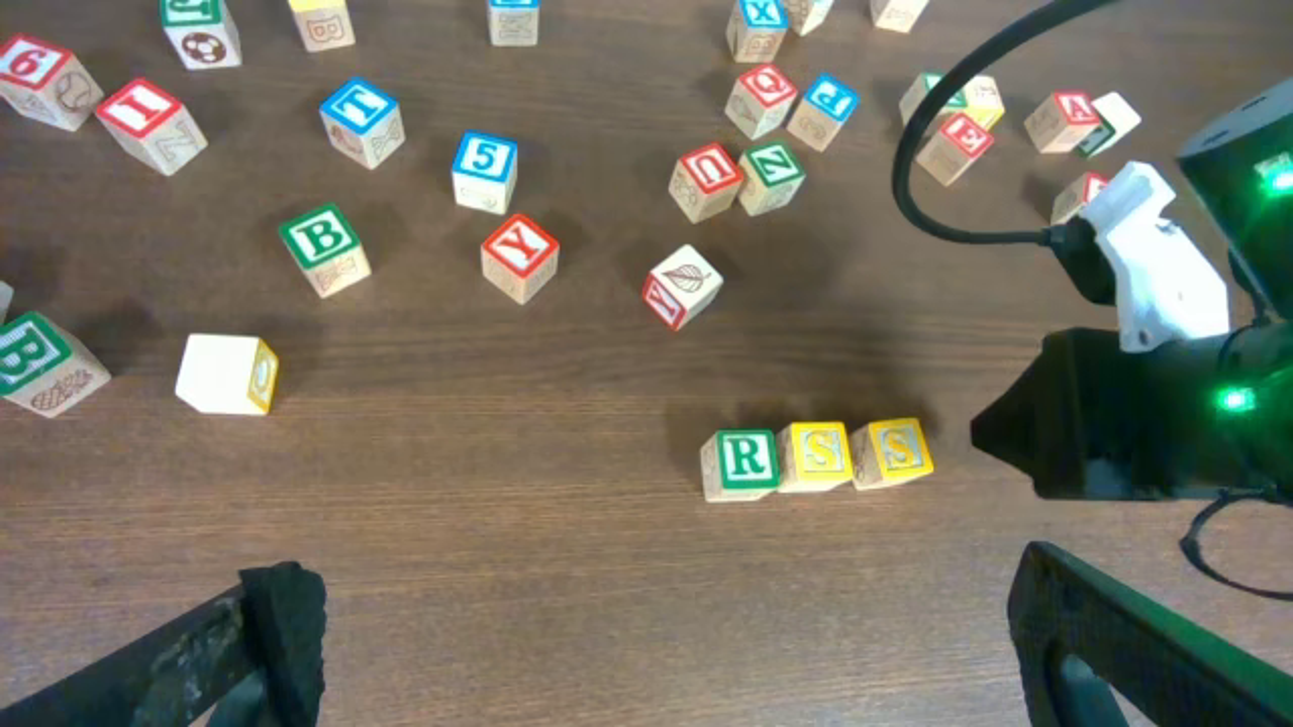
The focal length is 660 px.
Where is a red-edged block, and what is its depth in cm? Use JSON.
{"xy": [518, 251], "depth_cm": 34.5}
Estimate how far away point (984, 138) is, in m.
0.443
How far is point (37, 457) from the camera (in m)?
0.295
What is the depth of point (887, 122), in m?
0.476
